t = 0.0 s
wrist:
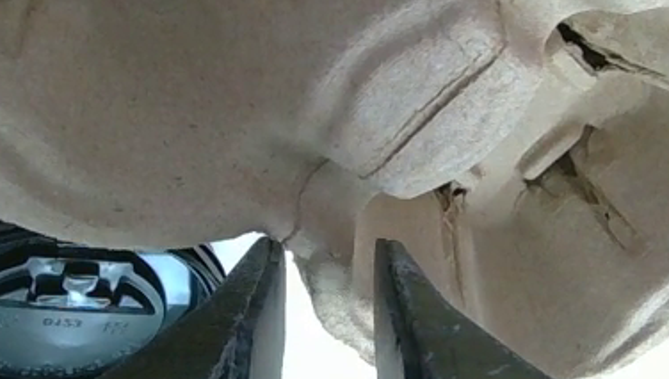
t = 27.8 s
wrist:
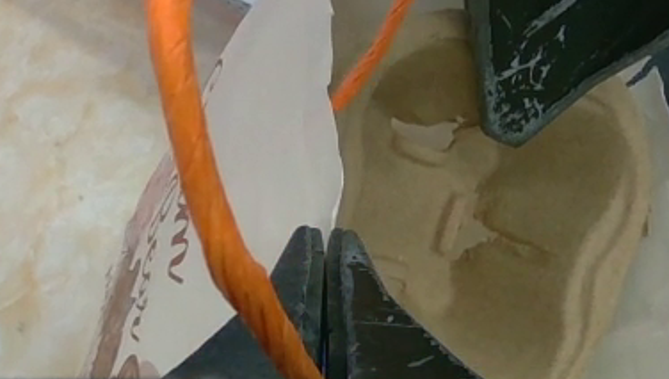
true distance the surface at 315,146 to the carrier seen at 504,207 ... 8.5 cm.
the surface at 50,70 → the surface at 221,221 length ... 51.2 cm.
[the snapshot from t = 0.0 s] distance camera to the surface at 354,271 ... 14.6 cm.
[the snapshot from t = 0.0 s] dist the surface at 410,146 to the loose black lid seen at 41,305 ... 12.3 cm.
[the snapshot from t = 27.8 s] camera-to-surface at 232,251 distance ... 8.2 cm.
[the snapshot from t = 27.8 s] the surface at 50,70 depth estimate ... 54.6 cm.
